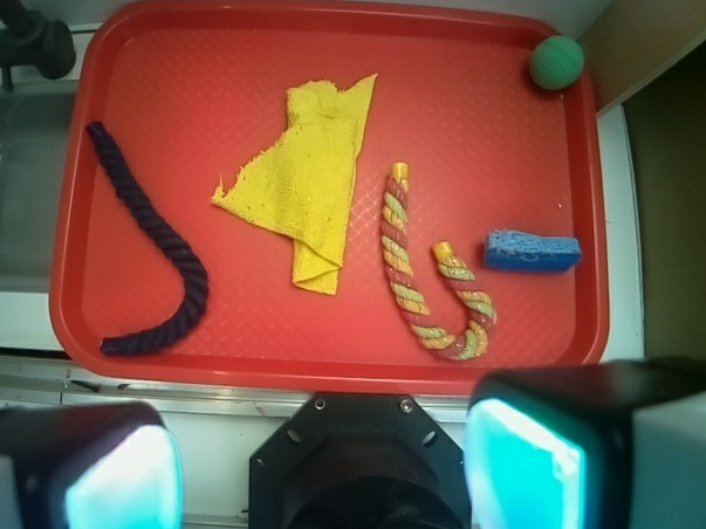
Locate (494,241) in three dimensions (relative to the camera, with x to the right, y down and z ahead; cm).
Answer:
(10.6, -1.7, 29.5)

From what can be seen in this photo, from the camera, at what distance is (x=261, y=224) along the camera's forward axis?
298mm

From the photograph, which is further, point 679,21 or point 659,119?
point 659,119

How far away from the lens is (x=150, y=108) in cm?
30.6

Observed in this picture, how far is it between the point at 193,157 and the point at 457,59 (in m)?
0.239

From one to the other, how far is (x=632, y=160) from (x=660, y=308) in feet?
0.436

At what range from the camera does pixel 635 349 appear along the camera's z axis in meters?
0.323

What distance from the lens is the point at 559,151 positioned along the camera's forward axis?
0.333 metres

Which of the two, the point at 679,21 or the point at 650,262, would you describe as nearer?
the point at 679,21

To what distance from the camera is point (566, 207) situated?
1.068ft

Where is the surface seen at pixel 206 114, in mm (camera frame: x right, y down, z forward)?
(-120, -124, 309)

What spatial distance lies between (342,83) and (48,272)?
28.9 centimetres

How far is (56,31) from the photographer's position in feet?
0.929

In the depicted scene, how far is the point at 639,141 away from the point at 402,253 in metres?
0.244

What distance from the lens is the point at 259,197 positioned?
0.983 feet

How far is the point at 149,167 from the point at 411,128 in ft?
0.712

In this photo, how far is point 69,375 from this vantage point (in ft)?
0.919

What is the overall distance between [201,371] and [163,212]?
0.423 feet

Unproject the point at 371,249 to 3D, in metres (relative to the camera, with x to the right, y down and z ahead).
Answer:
(0.015, -0.011, 0.305)

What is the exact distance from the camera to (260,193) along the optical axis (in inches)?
11.80
